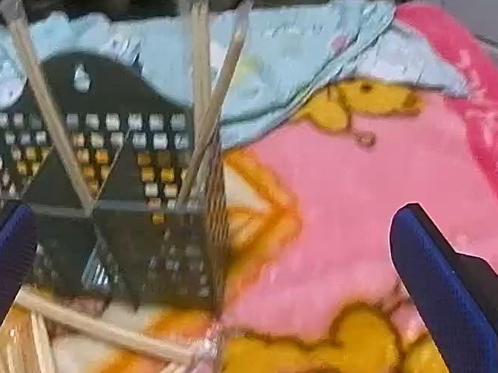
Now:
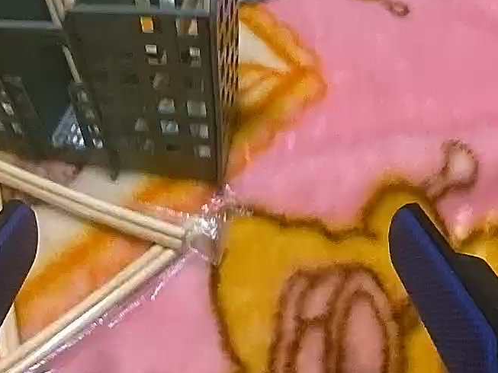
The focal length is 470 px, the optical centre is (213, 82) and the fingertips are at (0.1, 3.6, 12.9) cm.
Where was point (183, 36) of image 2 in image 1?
[184, 225]
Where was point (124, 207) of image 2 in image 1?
[145, 335]
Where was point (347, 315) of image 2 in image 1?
out of view
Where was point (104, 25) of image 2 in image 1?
[124, 217]
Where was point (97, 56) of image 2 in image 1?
[118, 233]
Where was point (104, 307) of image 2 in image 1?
out of view
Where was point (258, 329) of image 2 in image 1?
out of view
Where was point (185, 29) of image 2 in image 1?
[186, 221]
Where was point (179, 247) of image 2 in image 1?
[189, 363]
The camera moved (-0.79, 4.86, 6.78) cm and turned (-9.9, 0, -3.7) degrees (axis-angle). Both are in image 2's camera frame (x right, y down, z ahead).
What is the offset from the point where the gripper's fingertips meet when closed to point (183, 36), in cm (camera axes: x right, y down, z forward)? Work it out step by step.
Match in image 1: (184, 225)
Lens distortion: small
With the camera's turn undone = (184, 225) rotated by (9.9, 0, 3.7) degrees = (179, 138)
Shift in y = 138 - 36 = 102 px
Pixels from centre = 138 - 82 = 56 px
Depth = (focal length * move down - pixels from centre * move ahead) / shift = (470 * 4.86 - 56 * 6.78) / 102 = (2284.2 - 379.68) / 102 = 1904.52 / 102 = 18.7 cm
Right of the camera = (x - centre x) * depth / focal length = (183 - 213) * 18.7 / 470 = -1.2 cm
Down from the camera = (y - centre y) * depth / focal length = (36 - 82) * 18.7 / 470 = -1.8 cm
From the fingertips = (right, down, depth) - fingertips = (-1.2, -1.8, 18.7) - (0.1, 3.6, 12.9) = (-1.3, -5.4, 5.8) cm
Would the fingertips close on that exact spot? no
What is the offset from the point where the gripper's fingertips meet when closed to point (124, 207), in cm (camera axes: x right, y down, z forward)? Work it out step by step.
Match in image 1: (145, 335)
Lens distortion: too large to triangulate
Depth by eye ≈ 23.1 cm
Right of the camera ≈ -4.5 cm
Down from the camera ≈ 6.4 cm
From the fingertips = (right, down, depth) - fingertips = (-4.5, 6.4, 23.1) - (0.1, 3.6, 12.9) = (-4.6, 2.8, 10.2) cm
Would the fingertips close on that exact spot? no
